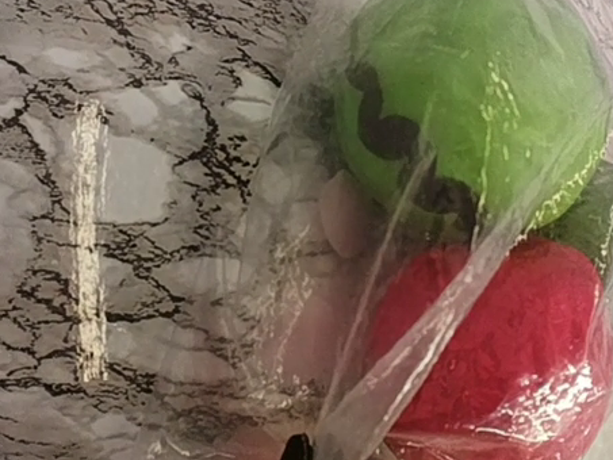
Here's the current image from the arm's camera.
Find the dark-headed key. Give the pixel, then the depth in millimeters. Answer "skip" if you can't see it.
skip
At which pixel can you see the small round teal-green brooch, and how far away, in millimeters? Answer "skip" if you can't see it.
skip
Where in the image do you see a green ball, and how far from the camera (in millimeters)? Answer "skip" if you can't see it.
(470, 98), 87 mm
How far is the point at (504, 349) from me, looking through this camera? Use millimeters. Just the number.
88
